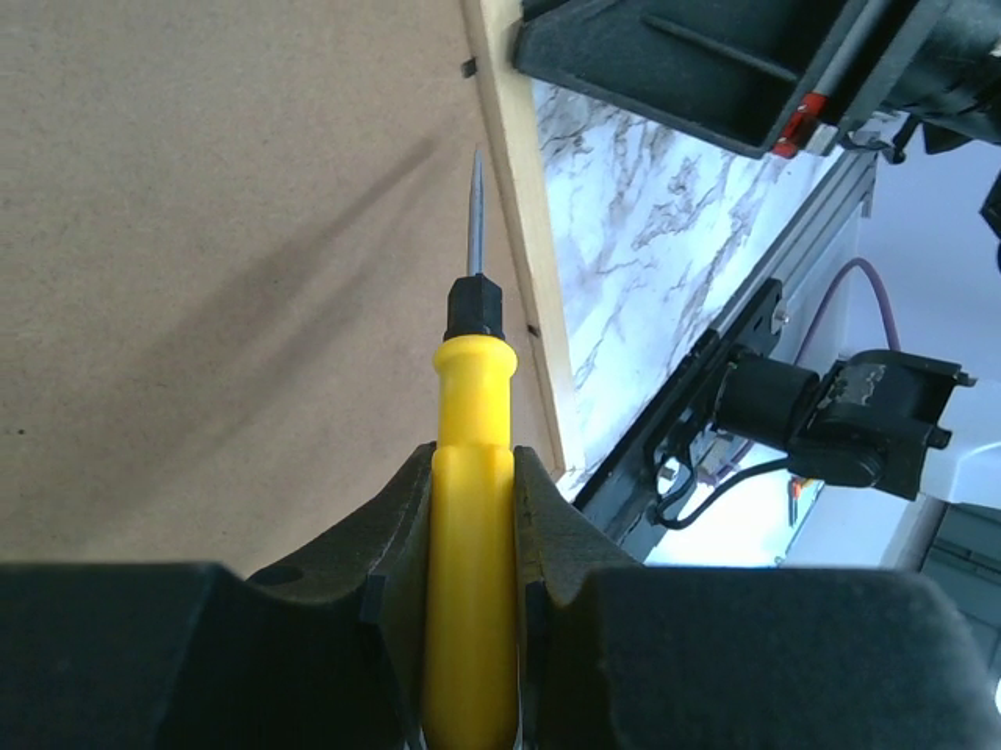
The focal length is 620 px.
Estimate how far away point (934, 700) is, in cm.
3.0
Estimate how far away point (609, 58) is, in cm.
17.5
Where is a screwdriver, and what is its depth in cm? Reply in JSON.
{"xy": [485, 617], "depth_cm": 4.3}
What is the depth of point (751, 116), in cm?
19.0
